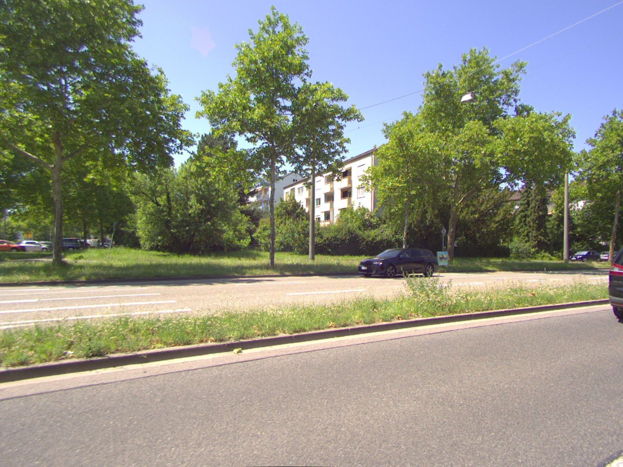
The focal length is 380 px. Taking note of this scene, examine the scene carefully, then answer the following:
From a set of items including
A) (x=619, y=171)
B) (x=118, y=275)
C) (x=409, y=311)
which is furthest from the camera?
(x=619, y=171)

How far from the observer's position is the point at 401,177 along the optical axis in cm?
2508

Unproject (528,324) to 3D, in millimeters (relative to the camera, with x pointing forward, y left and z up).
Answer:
(7037, -3859, -1566)

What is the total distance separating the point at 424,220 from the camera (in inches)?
1648

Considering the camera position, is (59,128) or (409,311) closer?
(409,311)

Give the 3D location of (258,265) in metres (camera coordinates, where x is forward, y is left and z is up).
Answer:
(19.99, 2.78, -1.61)

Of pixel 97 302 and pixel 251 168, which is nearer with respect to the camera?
pixel 97 302

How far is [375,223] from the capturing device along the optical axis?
149 feet

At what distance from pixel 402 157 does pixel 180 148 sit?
1431cm

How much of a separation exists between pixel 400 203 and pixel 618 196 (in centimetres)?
2783

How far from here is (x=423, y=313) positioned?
709 centimetres

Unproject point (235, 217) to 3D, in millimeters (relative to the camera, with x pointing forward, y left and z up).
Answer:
(43244, 8699, 1777)

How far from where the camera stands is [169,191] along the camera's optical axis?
3438 centimetres

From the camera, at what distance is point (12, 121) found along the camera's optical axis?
61.9ft

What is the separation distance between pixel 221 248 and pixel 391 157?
19655 mm

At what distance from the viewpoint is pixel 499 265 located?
28.9m

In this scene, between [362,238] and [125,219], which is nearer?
[362,238]

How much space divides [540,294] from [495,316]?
8.95 ft

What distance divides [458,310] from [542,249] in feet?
184

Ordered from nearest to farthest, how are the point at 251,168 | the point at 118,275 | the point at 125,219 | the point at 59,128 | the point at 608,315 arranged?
the point at 608,315, the point at 118,275, the point at 59,128, the point at 251,168, the point at 125,219

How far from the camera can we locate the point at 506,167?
96.2 feet

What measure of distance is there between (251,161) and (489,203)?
33335mm

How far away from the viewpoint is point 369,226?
4286cm
